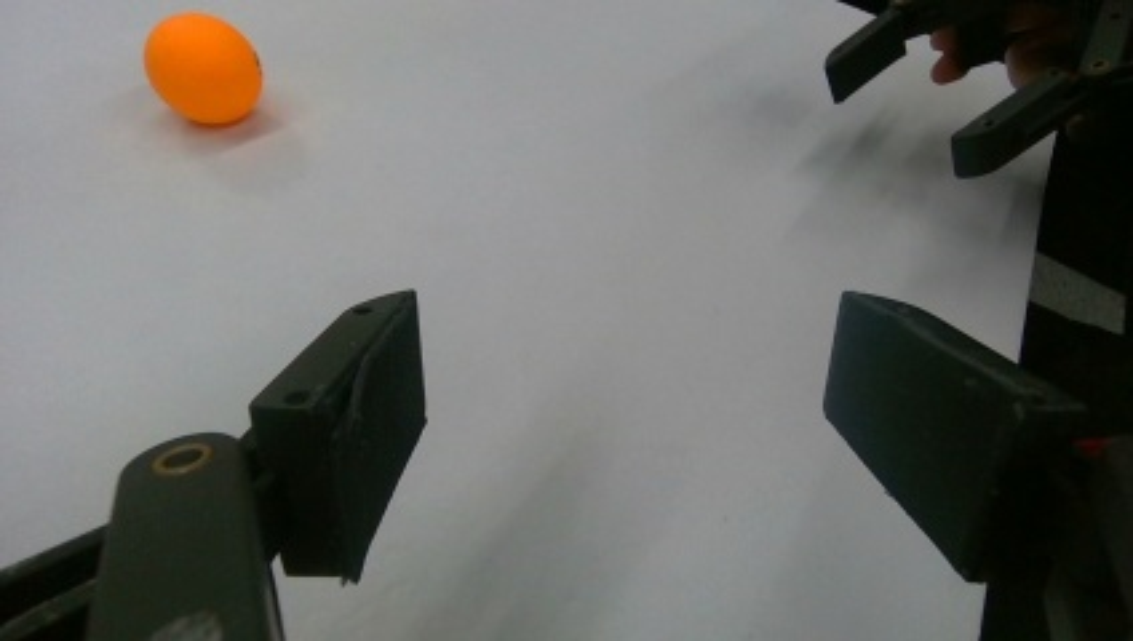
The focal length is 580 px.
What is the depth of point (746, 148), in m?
0.297
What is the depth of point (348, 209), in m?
0.219
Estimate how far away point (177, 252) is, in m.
0.194
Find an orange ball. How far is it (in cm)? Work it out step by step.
Location: (201, 60)
Edge pixels: (168, 104), (240, 32)
Span in pixels = √((240 - 168)² + (104 - 32)²) = 102 px
Real span ≈ 3.9 cm
Depth = focal length × real span / span in pixels = 580 × 3.9 / 102 = 22.2 cm
